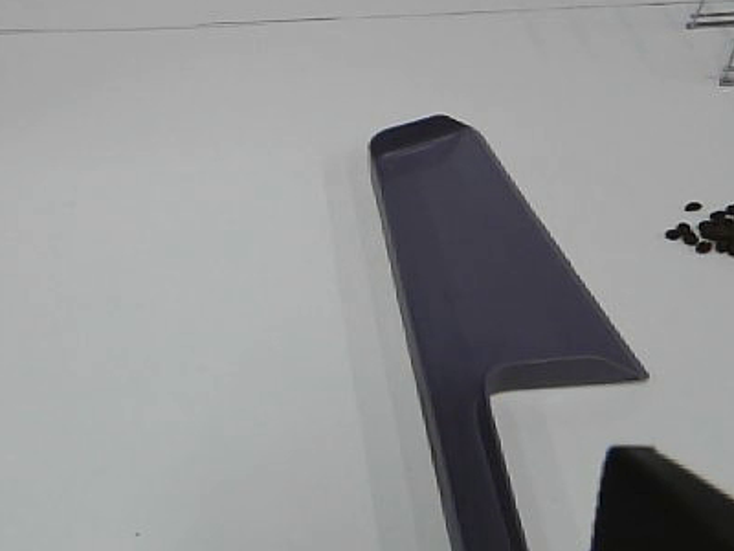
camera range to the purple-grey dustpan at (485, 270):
20.5 inches.
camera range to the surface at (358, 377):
18.4 inches.
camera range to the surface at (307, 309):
19.5 inches.
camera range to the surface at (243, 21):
26.7 inches.
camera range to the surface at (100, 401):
17.7 inches.
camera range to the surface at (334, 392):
18.2 inches.
